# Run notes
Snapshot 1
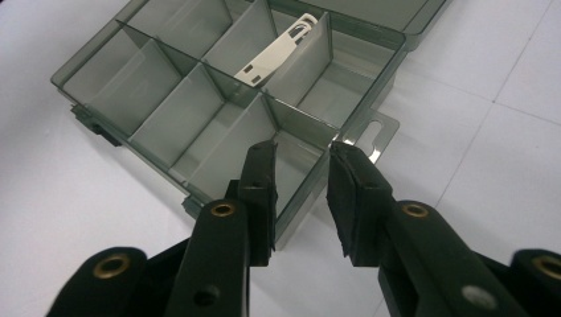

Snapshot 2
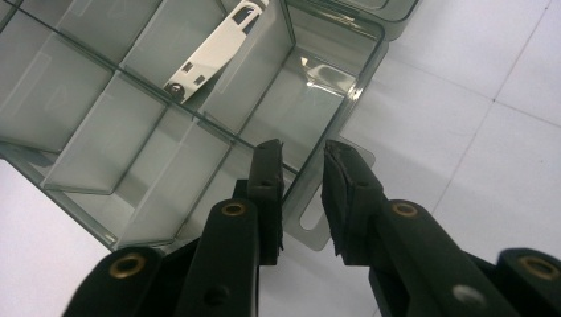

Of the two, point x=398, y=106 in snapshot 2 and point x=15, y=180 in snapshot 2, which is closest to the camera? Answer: Measured from the camera, the closer of point x=398, y=106 in snapshot 2 and point x=15, y=180 in snapshot 2 is point x=398, y=106 in snapshot 2.
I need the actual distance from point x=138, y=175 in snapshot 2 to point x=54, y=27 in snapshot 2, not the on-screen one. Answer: The Euclidean distance from point x=138, y=175 in snapshot 2 to point x=54, y=27 in snapshot 2 measures 8.5 centimeters.
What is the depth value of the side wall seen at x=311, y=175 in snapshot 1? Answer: Seen from the camera, the side wall seen at x=311, y=175 in snapshot 1 lies at a depth of 12.9 centimeters.
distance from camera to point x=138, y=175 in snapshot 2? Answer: Judging by eye, point x=138, y=175 in snapshot 2 is 16.4 centimeters from the camera.
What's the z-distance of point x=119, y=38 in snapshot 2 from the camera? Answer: The range from the camera to point x=119, y=38 in snapshot 2 is 17.4 centimeters.
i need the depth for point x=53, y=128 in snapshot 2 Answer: The distance between the lens and point x=53, y=128 in snapshot 2 is 16.6 centimeters.
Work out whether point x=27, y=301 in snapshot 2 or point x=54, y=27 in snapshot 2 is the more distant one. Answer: Looking at point x=27, y=301 in snapshot 2 and point x=54, y=27 in snapshot 2, the one further back is point x=27, y=301 in snapshot 2.
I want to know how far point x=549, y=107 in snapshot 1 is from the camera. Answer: Seen from the camera, point x=549, y=107 in snapshot 1 lies at a depth of 15.6 centimeters.
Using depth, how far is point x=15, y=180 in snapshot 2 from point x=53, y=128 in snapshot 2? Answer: The straight-line distance between point x=15, y=180 in snapshot 2 and point x=53, y=128 in snapshot 2 is 5.2 centimeters.
